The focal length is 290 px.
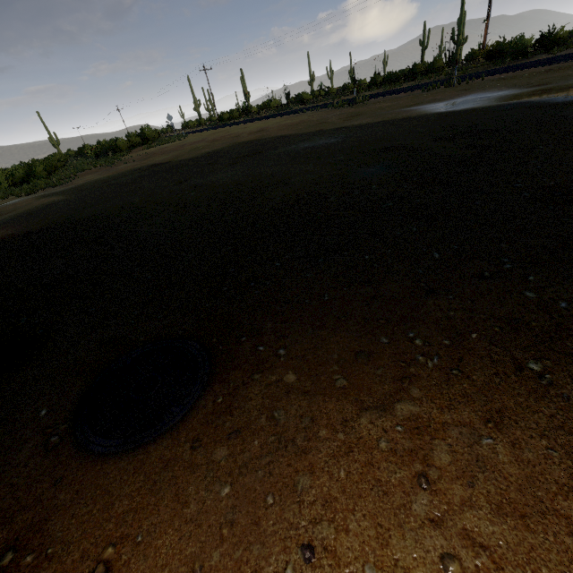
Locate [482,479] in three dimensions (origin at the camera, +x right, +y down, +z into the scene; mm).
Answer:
(755, 744, 1105)

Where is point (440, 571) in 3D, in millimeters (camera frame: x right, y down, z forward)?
(492, 913, 917)

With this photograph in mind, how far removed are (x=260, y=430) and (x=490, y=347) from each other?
4.40 feet

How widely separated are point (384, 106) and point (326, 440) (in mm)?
17628

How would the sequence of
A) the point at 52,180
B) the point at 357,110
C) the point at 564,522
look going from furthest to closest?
1. the point at 52,180
2. the point at 357,110
3. the point at 564,522

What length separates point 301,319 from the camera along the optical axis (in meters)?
2.15

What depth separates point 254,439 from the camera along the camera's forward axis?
4.72ft

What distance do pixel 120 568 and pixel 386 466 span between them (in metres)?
1.12

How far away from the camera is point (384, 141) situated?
7277 millimetres

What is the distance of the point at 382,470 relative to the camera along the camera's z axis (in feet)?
3.90

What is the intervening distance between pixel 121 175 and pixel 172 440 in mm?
16854

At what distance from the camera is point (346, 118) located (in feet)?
46.6

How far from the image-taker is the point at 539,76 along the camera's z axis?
11.6m

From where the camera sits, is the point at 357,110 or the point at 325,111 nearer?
the point at 357,110

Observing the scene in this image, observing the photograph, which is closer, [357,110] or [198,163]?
[198,163]

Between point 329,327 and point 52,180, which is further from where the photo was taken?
point 52,180

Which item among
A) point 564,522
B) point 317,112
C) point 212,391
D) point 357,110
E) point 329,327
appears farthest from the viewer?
point 317,112

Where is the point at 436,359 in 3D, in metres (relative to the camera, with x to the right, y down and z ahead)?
(0.85, 0.41, 1.62)

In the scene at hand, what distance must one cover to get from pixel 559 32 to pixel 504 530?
33.3 meters

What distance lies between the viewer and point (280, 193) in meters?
5.12

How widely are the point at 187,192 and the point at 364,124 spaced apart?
7.83 metres

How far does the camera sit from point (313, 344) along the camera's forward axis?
1.92m

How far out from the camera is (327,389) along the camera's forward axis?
1.60 m
